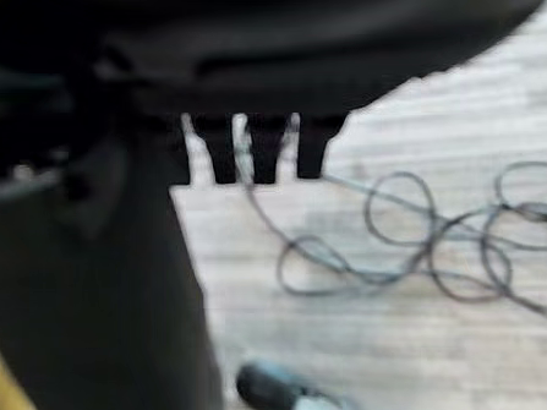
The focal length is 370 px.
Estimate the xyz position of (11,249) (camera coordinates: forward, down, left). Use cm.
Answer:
(6.6, 0.8, 4.7)

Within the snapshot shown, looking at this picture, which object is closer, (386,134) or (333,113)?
(333,113)

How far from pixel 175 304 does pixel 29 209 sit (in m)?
0.042

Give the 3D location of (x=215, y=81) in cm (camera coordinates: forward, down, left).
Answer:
(6.2, -2.1, 1.0)

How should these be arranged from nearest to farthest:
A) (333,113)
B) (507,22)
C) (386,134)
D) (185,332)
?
(507,22) → (333,113) → (185,332) → (386,134)

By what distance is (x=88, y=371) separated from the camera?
0.086m

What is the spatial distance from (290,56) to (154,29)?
2.0 centimetres

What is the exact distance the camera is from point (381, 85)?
0.064 metres

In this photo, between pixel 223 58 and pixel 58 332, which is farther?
pixel 58 332

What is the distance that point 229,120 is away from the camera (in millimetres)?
87

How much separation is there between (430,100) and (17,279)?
0.656 metres

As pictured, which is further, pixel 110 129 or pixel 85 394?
pixel 85 394

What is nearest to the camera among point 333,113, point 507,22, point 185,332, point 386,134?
point 507,22

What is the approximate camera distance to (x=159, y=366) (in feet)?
0.309

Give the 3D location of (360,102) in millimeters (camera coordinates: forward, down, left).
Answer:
(71, -20, -17)

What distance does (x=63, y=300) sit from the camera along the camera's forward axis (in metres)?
0.075

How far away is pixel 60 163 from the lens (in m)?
0.066

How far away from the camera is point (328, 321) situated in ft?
1.832

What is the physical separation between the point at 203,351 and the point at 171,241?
3.9 centimetres

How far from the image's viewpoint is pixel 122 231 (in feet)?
0.248

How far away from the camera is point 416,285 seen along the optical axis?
1.779 ft

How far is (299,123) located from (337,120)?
10 mm
